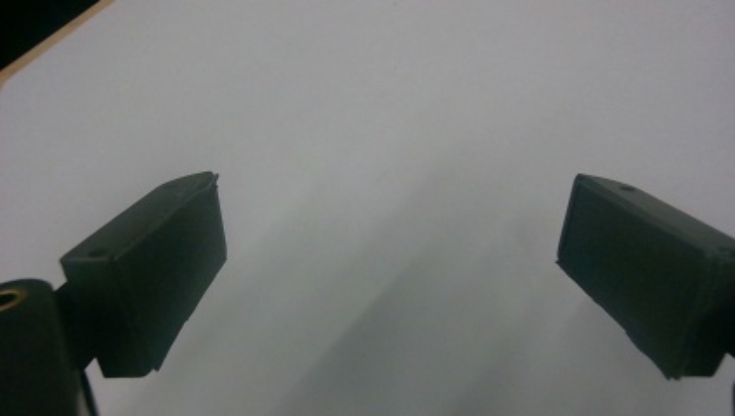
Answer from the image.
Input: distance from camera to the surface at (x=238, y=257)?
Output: 157 mm
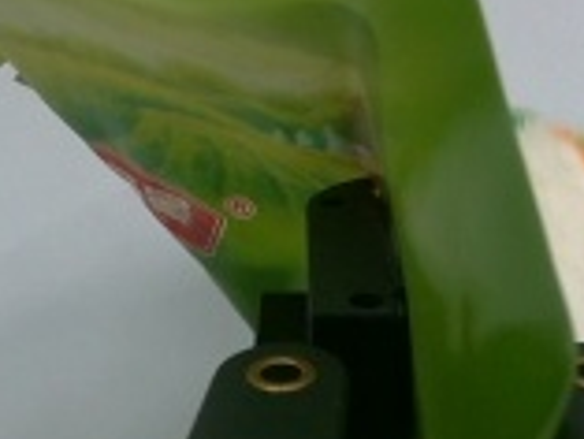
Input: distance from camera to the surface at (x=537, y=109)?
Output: 257 mm
